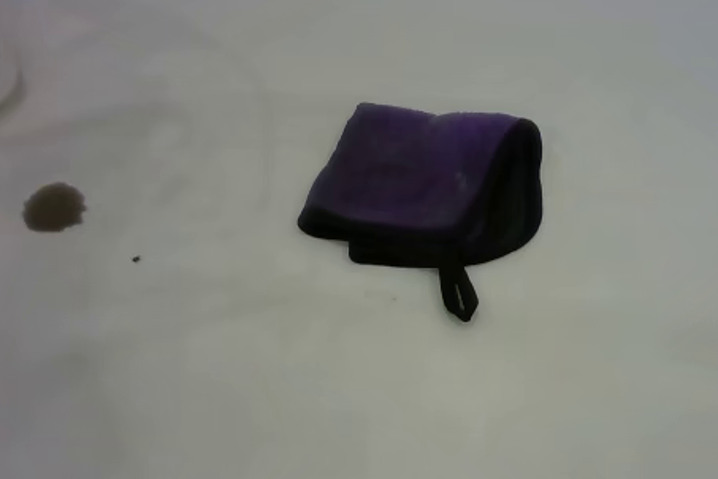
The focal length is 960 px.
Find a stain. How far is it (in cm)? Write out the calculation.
Position in the image: (56, 208)
Endpoints: (24, 207), (84, 207)
Size in the image = 84 - 24 = 60 px
Physical size ≈ 3.6 cm
Distance from the camera = focal length × physical size / size in the image = 960 × 3.6 / 60 = 57.6 cm
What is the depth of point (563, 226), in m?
0.58
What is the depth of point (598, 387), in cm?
52.3
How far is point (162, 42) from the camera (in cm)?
65.3
